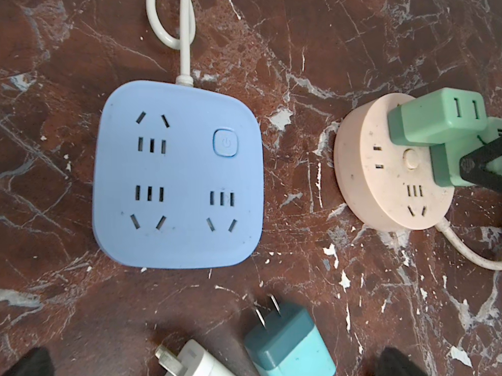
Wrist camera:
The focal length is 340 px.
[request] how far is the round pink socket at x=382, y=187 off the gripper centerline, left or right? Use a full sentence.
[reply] To be in line with the round pink socket at x=382, y=187, the fingertips should slide 122 mm right.
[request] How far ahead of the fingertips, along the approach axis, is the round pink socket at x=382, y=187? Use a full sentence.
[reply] The approach depth from the fingertips to the round pink socket at x=382, y=187 is about 155 mm.
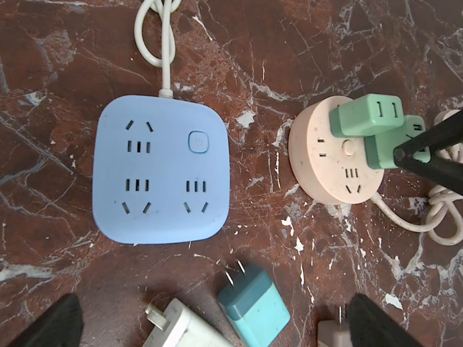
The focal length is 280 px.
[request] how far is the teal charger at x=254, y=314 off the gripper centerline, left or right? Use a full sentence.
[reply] To be in line with the teal charger at x=254, y=314, the fingertips should slide 29 mm right.
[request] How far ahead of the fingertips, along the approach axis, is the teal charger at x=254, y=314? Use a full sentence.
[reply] The approach depth from the fingertips to the teal charger at x=254, y=314 is about 77 mm.
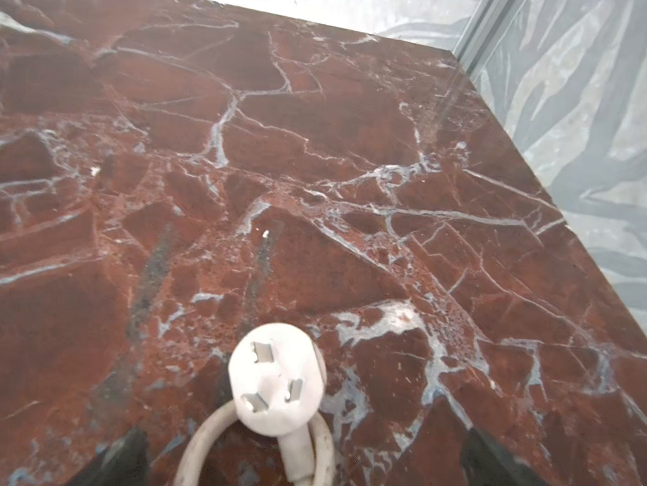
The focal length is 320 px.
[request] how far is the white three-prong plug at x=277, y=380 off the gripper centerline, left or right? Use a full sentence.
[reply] To be in line with the white three-prong plug at x=277, y=380, the fingertips should slide 7 mm left.
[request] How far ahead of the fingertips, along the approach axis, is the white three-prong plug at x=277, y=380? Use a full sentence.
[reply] The approach depth from the fingertips to the white three-prong plug at x=277, y=380 is about 21 mm.
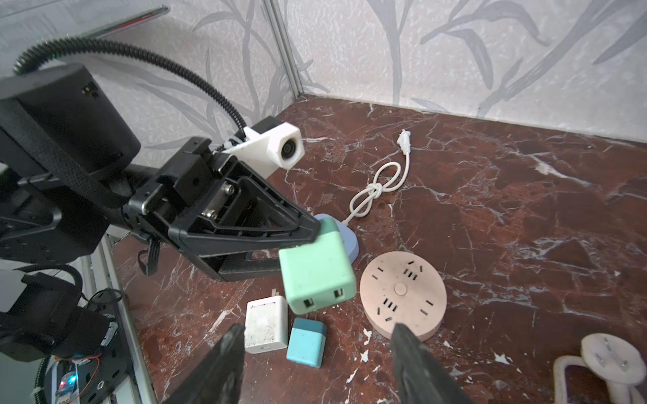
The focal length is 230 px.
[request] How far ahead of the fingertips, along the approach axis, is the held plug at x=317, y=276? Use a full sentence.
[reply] The approach depth from the fingertips to the held plug at x=317, y=276 is about 35 mm.
